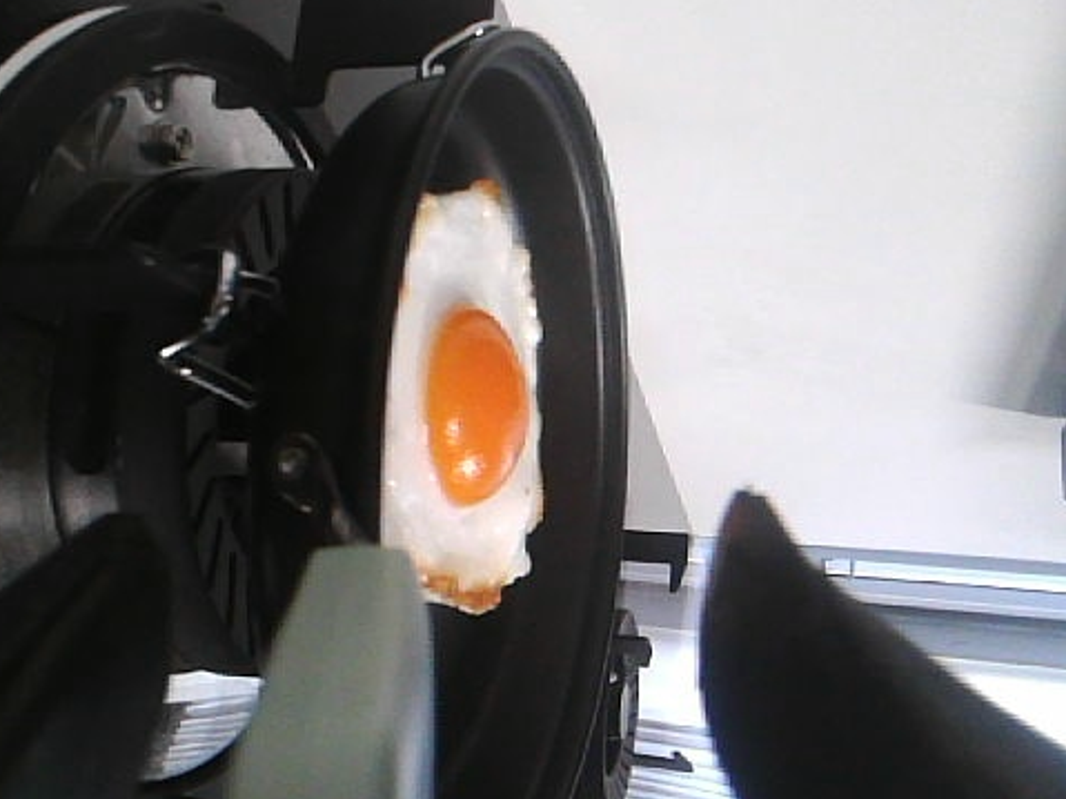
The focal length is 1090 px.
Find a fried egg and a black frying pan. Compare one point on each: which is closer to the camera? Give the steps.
Fried egg: pixel (461, 488), depth ≈ 22.9 cm
Black frying pan: pixel (521, 666), depth ≈ 26.9 cm
Depths: 22.9 < 26.9
Closer to the camera: fried egg
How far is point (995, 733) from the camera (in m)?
0.08
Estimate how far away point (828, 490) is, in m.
1.02
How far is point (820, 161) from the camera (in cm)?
55.6
